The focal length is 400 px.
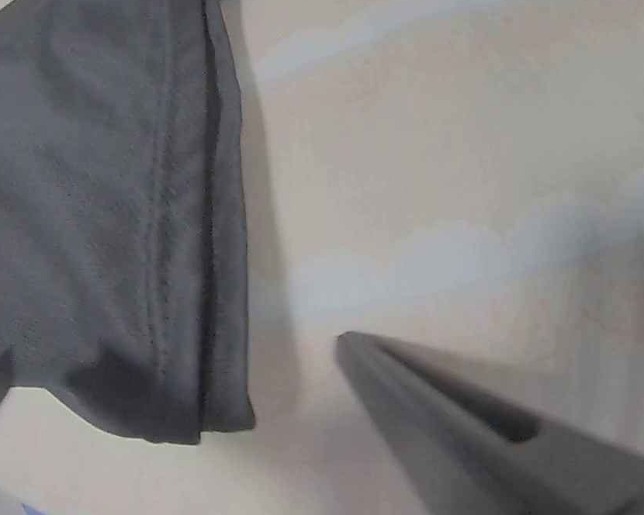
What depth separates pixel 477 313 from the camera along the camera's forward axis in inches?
4.10

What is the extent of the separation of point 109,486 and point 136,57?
0.15 metres

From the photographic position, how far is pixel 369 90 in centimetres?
11.8

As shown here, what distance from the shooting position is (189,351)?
0.10 metres

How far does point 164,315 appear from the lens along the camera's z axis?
0.11 meters

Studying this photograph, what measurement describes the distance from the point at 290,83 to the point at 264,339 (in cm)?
7.9

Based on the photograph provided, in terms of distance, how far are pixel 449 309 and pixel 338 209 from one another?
38mm

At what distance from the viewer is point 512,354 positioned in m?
0.10

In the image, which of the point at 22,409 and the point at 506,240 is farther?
the point at 22,409

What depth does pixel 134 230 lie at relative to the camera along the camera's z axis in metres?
0.11

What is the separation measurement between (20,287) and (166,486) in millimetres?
86

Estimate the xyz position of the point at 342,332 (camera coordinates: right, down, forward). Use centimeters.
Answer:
(0.6, 1.9, 11.0)

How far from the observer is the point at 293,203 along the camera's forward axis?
0.387ft

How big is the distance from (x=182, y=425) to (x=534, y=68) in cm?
13.6

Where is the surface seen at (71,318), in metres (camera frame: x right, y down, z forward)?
(-0.078, 0.024, 0.115)

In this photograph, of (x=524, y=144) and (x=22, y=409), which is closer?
(x=524, y=144)

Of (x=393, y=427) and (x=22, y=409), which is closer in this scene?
(x=393, y=427)

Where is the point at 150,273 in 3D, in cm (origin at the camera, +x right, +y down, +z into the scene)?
(-4.8, 0.6, 11.1)

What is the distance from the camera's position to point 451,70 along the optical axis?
114 millimetres

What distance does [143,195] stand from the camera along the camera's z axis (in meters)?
0.12

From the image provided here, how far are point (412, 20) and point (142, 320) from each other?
124mm
